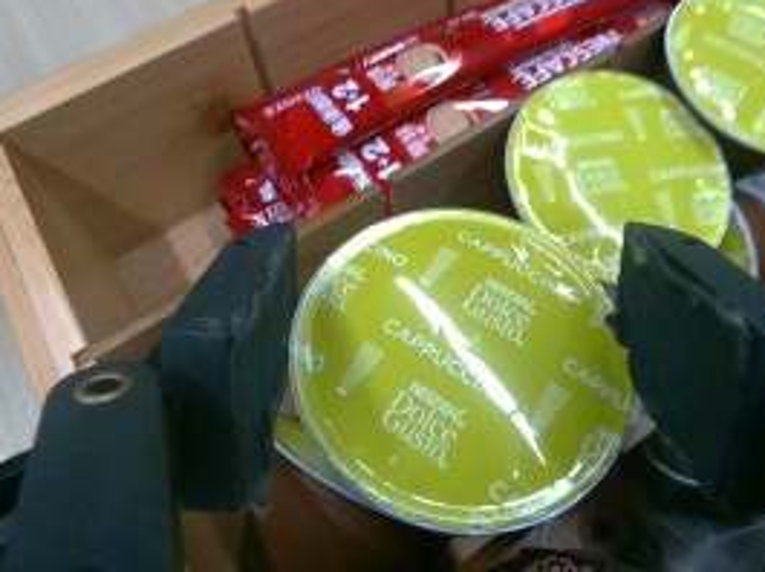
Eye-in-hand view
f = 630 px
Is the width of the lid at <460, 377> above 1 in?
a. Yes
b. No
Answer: a.
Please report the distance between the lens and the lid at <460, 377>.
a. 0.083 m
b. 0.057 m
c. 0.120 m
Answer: a.
